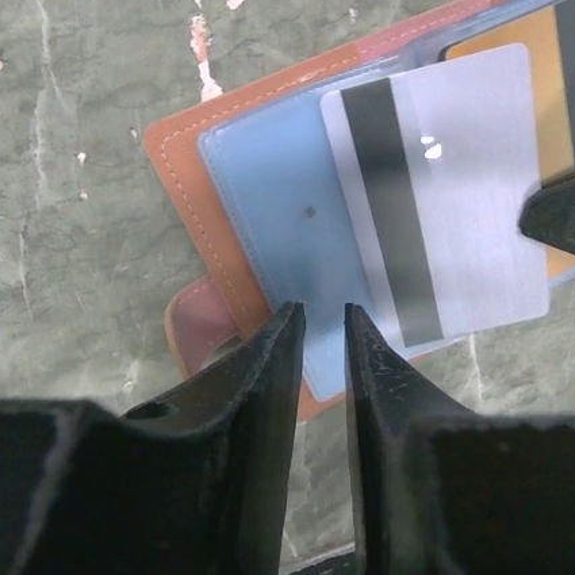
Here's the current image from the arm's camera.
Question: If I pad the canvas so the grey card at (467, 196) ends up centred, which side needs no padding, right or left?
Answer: Left

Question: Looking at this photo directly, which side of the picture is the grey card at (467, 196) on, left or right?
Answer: Right

